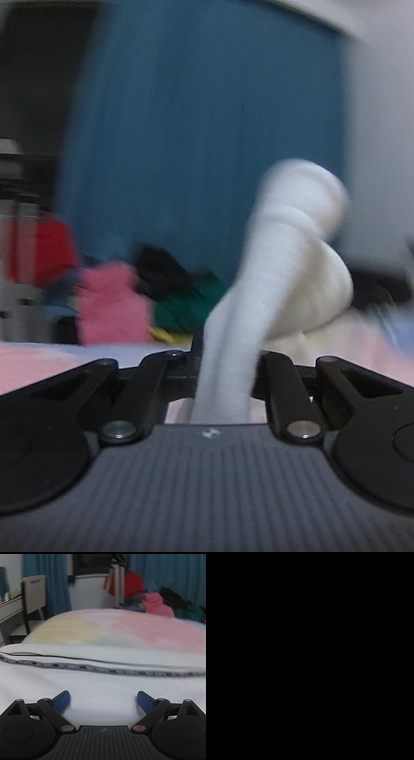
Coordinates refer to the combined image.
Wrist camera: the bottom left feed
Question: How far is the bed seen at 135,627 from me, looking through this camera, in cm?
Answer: The depth is 40.7 centimetres.

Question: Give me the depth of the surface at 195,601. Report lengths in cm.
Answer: The camera is 120.7 centimetres from the surface at 195,601.

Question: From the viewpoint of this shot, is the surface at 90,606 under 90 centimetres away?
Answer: Nope

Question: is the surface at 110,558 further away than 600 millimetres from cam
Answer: Yep

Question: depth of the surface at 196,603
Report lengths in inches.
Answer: 48.0 inches from the camera.

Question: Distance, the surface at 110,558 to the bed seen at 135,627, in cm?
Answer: 152.8 centimetres

